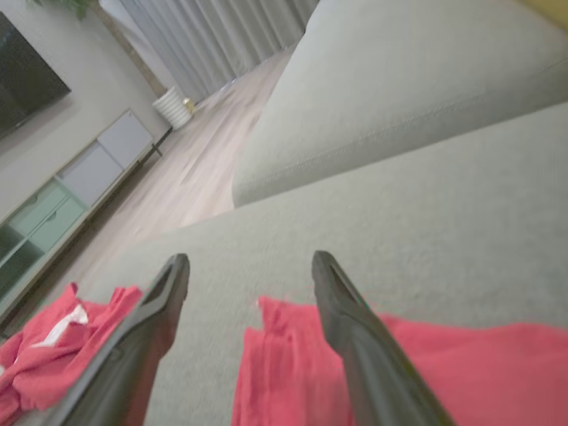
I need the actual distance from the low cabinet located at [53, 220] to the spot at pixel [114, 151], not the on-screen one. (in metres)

Approx. 0.80 m.

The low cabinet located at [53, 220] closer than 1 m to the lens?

No.

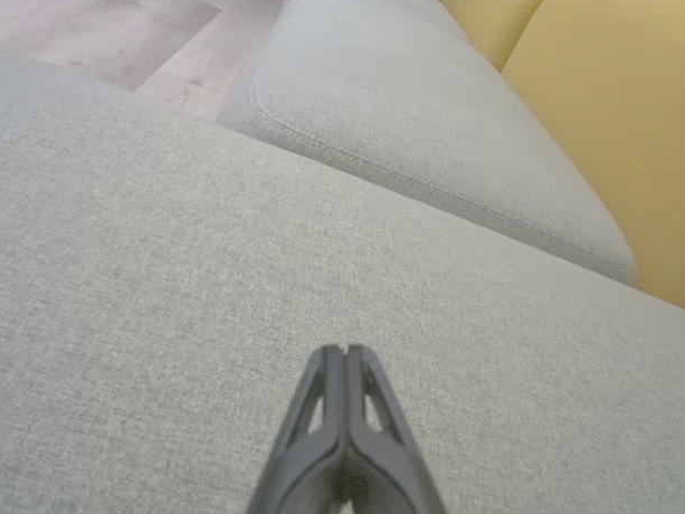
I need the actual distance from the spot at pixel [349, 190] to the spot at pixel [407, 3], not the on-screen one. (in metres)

Approx. 1.51 m.

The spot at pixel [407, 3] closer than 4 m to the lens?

Yes.

